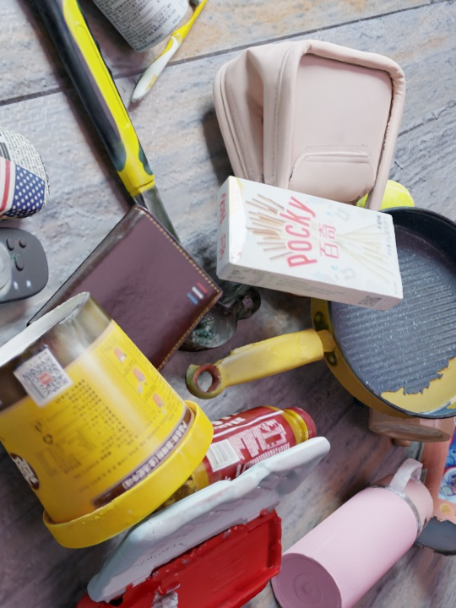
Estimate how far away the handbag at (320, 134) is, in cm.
73.1
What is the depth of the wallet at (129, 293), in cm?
54.9
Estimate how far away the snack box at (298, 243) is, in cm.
64.2
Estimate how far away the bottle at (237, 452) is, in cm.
60.1
